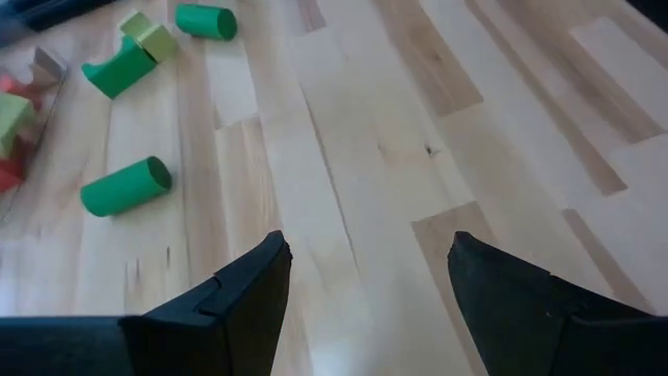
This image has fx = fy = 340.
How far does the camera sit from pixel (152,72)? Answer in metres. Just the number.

0.366

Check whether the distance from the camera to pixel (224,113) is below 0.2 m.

No.

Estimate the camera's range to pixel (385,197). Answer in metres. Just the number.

0.242

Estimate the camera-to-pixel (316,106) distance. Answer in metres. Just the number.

0.294

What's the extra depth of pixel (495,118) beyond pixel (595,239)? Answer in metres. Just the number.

0.051

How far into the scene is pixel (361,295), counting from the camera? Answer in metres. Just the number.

0.215

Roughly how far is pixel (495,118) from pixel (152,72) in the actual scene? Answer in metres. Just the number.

0.348

